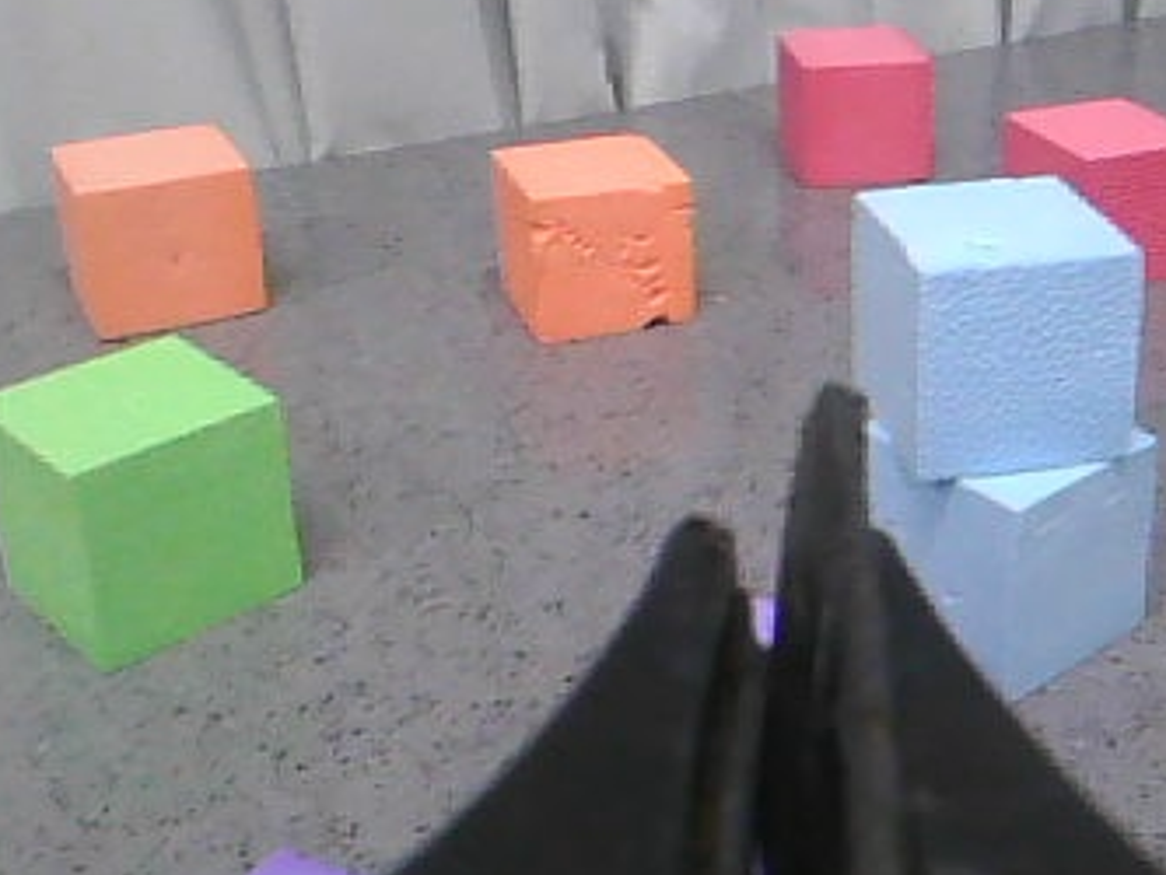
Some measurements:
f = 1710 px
teleop here, will the block seen at column 138, row 460 fit between the pads at 0.061 meters open? Reply YES or NO. Answer: NO
What's the distance to the block seen at column 138, row 460 from the camera position? Answer: 0.450 meters
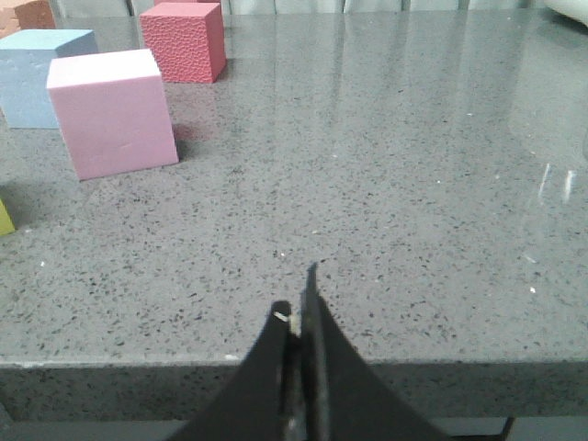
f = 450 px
What's the distance to the block seen at column 107, row 96 from the camera position? Answer: 0.265 meters
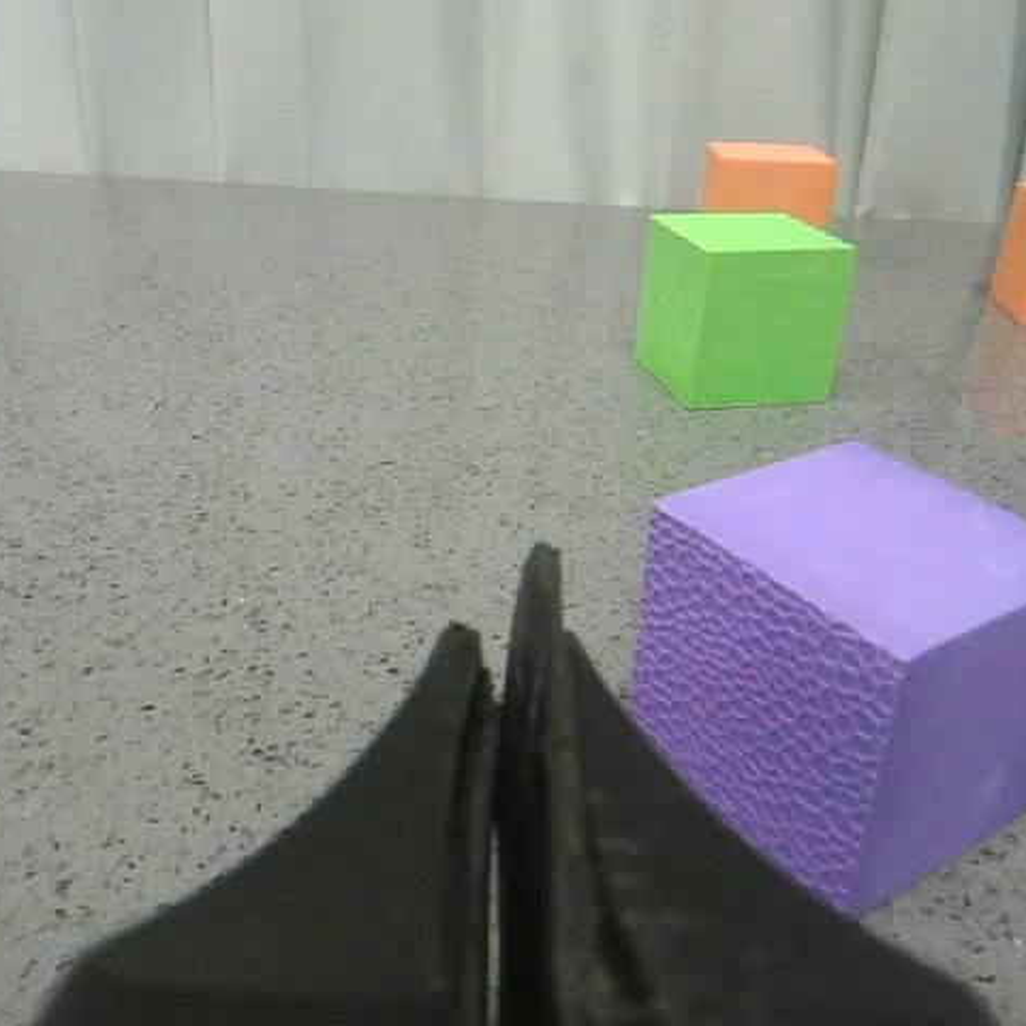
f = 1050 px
What's the distance to the green cube seen at column 742, row 289 from the camera position? Answer: 0.385 meters
